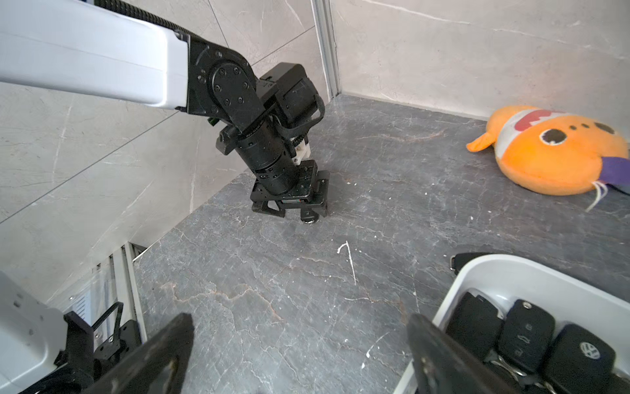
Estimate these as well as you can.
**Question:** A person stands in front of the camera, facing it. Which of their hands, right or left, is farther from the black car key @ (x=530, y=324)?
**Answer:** right

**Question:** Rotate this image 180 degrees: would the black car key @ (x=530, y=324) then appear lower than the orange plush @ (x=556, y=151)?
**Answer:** no

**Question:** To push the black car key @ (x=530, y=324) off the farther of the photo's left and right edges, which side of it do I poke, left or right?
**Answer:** right

